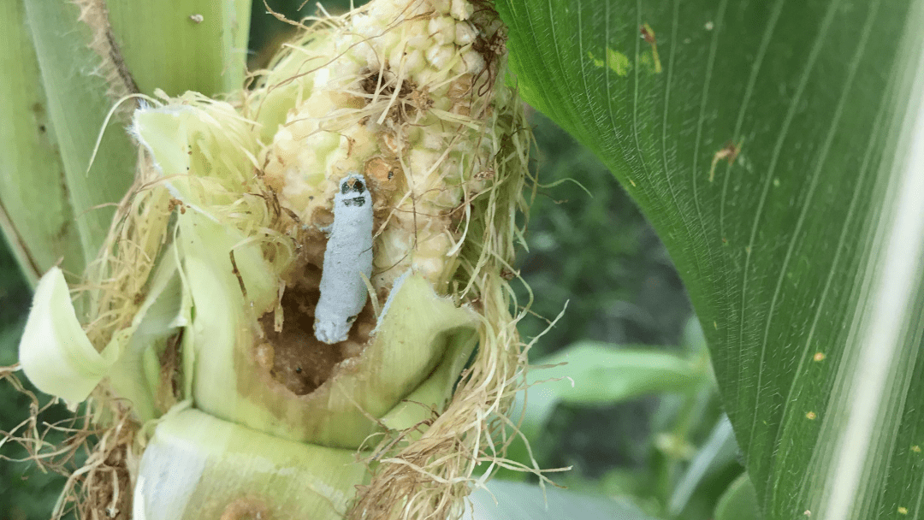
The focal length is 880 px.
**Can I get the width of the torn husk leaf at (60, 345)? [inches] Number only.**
0.7

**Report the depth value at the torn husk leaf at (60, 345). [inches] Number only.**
6.4

